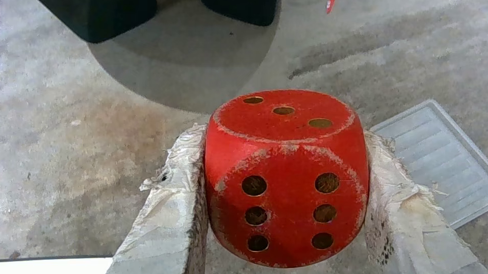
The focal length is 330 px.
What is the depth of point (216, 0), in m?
0.937
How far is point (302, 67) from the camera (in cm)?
86.7
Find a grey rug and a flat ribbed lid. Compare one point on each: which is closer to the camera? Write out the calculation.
Grey rug: at (80, 125), depth: about 86.3 cm
Flat ribbed lid: at (442, 161), depth: about 72.1 cm
Compare the depths: 72.1 < 86.3
Answer: flat ribbed lid
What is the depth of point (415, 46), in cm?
86.3
